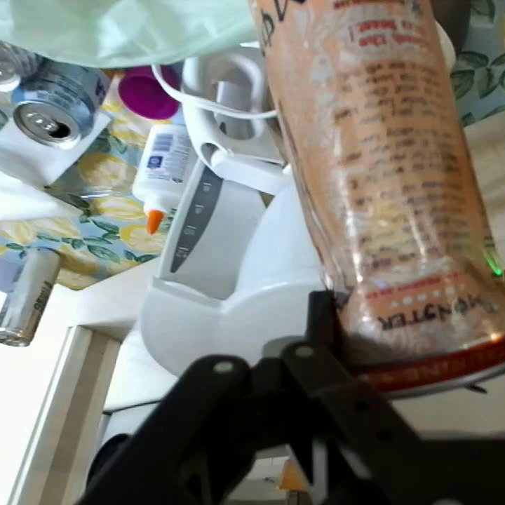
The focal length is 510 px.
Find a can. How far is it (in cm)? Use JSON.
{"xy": [19, 316], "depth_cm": 78.9}
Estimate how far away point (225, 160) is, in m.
0.365
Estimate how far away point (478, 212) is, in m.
0.151
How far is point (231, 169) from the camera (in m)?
0.370
